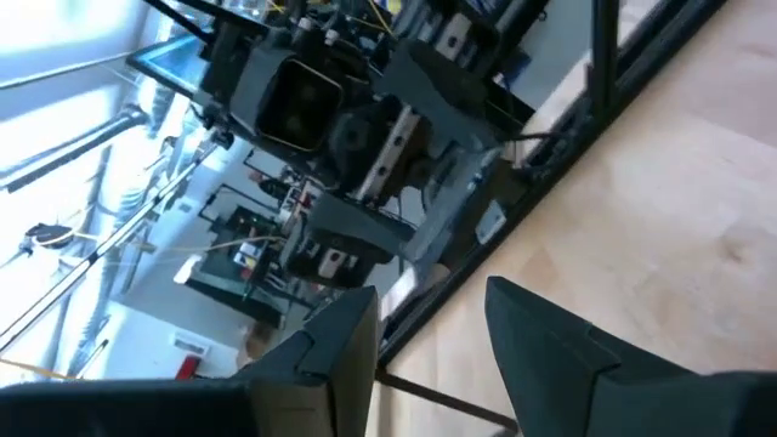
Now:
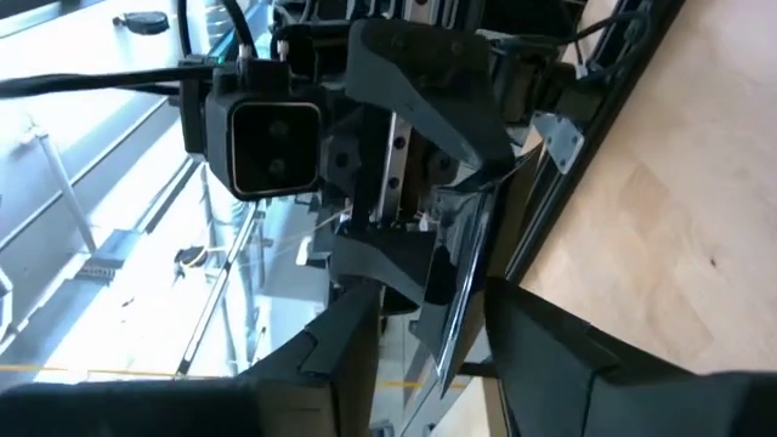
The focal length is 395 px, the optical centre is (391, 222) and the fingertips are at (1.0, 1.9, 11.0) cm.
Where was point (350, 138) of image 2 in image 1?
[364, 122]
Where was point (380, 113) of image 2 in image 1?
[386, 114]
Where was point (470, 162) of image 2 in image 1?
[473, 149]
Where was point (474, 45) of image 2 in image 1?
[477, 89]
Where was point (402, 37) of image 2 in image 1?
[434, 60]
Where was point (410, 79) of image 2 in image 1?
[436, 88]
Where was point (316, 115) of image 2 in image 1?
[338, 96]
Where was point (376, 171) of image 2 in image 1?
[369, 160]
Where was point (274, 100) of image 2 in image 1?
[315, 69]
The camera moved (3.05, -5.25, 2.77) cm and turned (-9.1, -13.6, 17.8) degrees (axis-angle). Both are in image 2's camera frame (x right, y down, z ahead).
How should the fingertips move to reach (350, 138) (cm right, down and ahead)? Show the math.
In image 1: (364, 122)
Lens distortion: small
With the camera's turn undone = (364, 122) rotated by (9.1, 13.6, -17.8) degrees = (417, 51)
Parallax in y = 51 − 138 = -87 px
Pixels from centre = 51 − 222 = -171 px
Depth = (focal length × move down − pixels from centre × move ahead) / parallax = (395 × (-5.25) − (-171) × 2.77) / (-87) = (-2073.75 − (-473.67)) / (-87) = -1600.08 / (-87) = 18.4 cm
Right of the camera = (x − centre x) × depth / focal length = (350 − 391) × 18.4 / 395 = -1.9 cm
Down from the camera = (y − centre y) × depth / focal length = (138 − 222) × 18.4 / 395 = -3.9 cm
Offset = (right, down, depth) − fingertips = (-1.9, -3.9, 18.4) − (1.0, 1.9, 11.0) = (-2.9, -5.8, 7.4) cm
Between the fingers? no
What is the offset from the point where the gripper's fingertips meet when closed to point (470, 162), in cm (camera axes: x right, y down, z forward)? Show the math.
In image 1: (473, 149)
Lens distortion: small
With the camera's turn undone = (473, 149) rotated by (9.1, 13.6, -17.8) degrees = (542, 33)
Parallax in y = 33 − 162 = -129 px
Pixels from centre = 33 − 222 = -189 px
Depth = (focal length × move down − pixels from centre × move ahead) / parallax = (395 × (-5.25) − (-189) × 2.77) / (-129) = (-2073.75 − (-523.53)) / (-129) = -1550.22 / (-129) = 12.0 cm
Right of the camera = (x − centre x) × depth / focal length = (470 − 391) × 12.0 / 395 = 2.4 cm
Down from the camera = (y − centre y) × depth / focal length = (162 − 222) × 12.0 / 395 = -1.8 cm
Offset = (right, down, depth) − fingertips = (2.4, -1.8, 12.0) − (1.0, 1.9, 11.0) = (1.4, -3.7, 1.0) cm
Between the fingers? no
